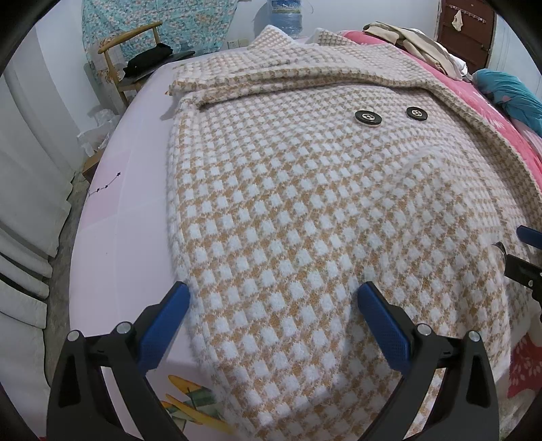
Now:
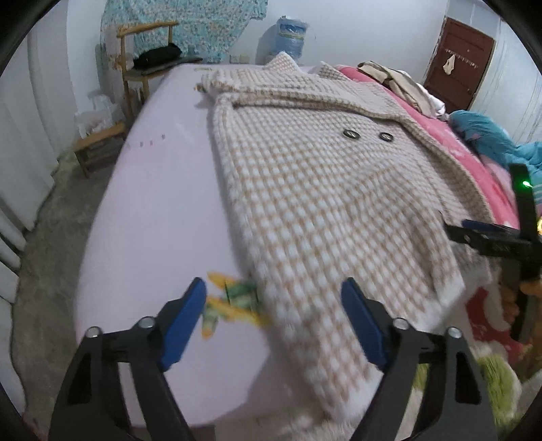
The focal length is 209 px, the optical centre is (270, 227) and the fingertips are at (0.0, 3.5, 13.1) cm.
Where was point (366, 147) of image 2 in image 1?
[392, 136]
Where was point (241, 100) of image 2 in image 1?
[208, 98]
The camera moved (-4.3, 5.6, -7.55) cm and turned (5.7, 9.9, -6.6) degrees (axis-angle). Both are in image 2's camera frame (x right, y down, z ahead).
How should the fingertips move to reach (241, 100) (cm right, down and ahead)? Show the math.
Match in image 1: (208, 98)
Lens distortion: large, but it mostly cancels out here
With the camera's turn undone = (208, 98) rotated by (-5.7, -9.9, 6.6) degrees = (186, 110)
Parallax in x = 186 - 241 = -55 px
Pixels from centre = 186 - 270 = -84 px
Depth = (focal length * move right - pixels from centre * move ahead) / parallax = (209 * (-4.3) - (-84) * (-7.55)) / (-55) = (-898.7 - 634.2) / (-55) = -1532.9 / (-55) = 27.9 cm
Right of the camera ~ -4.6 cm
Down from the camera ~ -19.7 cm
From the fingertips = (right, down, depth) - fingertips = (-4.6, -19.7, 27.9) - (0.0, 3.5, 13.1) = (-4.6, -23.2, 14.8) cm
Between the fingers? no
